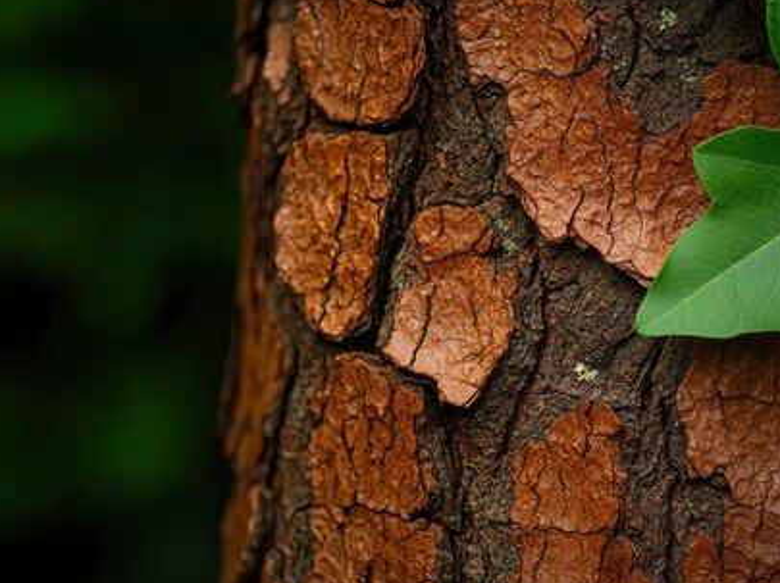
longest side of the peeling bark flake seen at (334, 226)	5 cm
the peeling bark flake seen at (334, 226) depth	43 cm
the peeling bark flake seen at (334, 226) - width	3 cm
